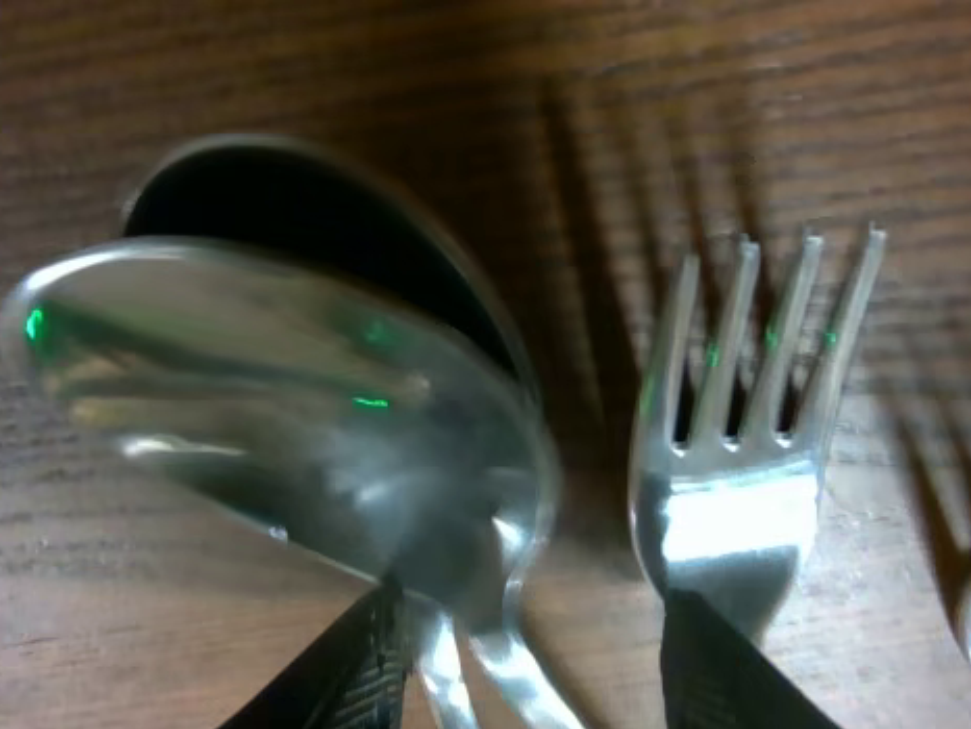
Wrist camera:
Question: Say the move that gets the fingers lined up with the large metal spoon located at column 265, row 384.
Answer: Left by 1.2 inches / up by 1.5 inches.

Question: Say the move that gets the fingers lined up with the shiny metal fork located at column 724, row 492.
Answer: Right by 1.1 inches / up by 0.7 inches.

Question: how far do I still have to push forward to be even with the shiny metal fork located at column 724, row 492
Answer: 0.3 inches.

